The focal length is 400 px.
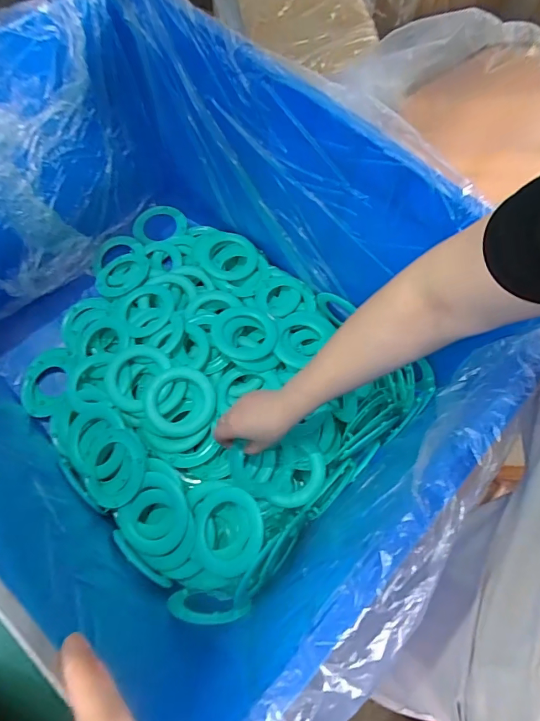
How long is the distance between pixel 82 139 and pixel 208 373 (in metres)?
0.414

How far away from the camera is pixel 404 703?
0.398 metres

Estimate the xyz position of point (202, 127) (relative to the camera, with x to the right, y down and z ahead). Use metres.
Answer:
(-0.102, -0.354, 0.614)

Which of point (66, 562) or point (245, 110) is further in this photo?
point (245, 110)

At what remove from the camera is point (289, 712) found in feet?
0.832

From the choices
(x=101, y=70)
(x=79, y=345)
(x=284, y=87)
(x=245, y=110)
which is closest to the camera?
(x=284, y=87)

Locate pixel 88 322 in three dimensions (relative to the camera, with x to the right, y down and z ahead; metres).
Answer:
(-0.317, -0.066, 0.706)

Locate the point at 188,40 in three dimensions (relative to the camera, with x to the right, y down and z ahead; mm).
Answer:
(-104, -406, 512)

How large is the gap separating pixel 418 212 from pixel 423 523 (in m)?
0.327

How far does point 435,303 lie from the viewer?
0.352 metres

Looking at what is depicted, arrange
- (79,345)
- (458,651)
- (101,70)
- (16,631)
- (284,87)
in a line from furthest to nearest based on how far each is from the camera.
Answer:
(79,345) → (101,70) → (284,87) → (458,651) → (16,631)

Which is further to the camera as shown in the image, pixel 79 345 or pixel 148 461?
pixel 79 345

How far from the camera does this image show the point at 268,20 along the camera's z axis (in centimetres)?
58.6

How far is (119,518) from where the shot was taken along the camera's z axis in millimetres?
569

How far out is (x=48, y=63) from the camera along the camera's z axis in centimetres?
53.6

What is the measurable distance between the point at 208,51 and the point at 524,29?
348 millimetres

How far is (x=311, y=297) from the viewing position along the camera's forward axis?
0.725m

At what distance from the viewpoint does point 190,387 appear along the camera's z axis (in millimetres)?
632

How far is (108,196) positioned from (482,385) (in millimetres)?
703

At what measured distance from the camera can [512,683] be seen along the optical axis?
1.051 feet

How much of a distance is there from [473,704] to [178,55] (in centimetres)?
78.4

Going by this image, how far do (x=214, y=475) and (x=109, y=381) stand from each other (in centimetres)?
22.1

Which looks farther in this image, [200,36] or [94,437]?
[94,437]
